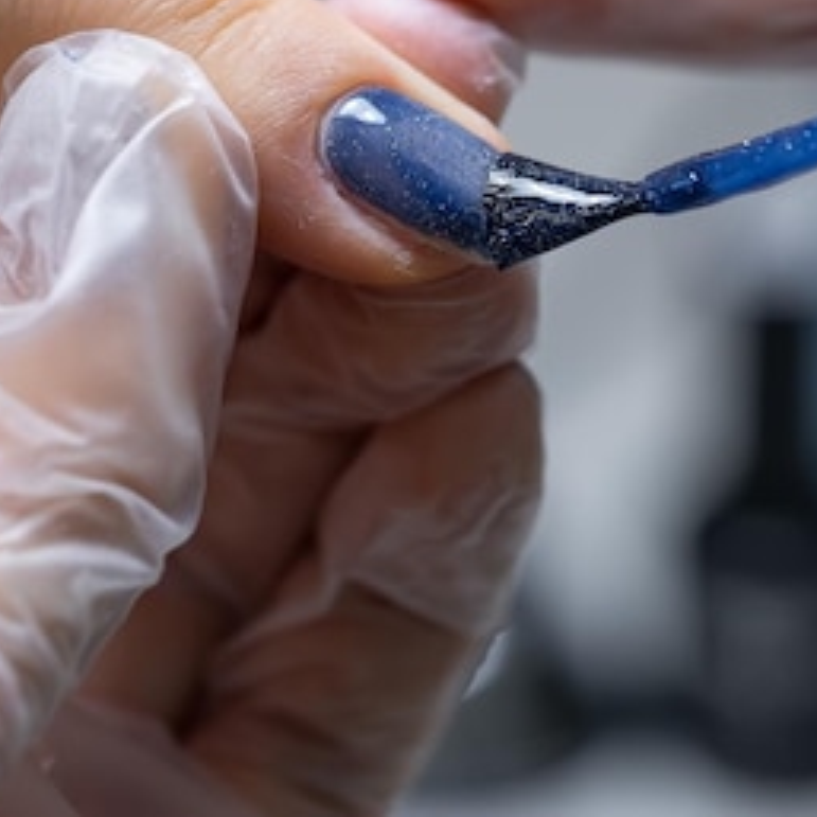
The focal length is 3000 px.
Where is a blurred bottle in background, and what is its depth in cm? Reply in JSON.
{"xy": [783, 573], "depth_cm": 45.7}
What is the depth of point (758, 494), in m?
0.467
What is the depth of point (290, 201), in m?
0.294
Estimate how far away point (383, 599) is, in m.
0.333
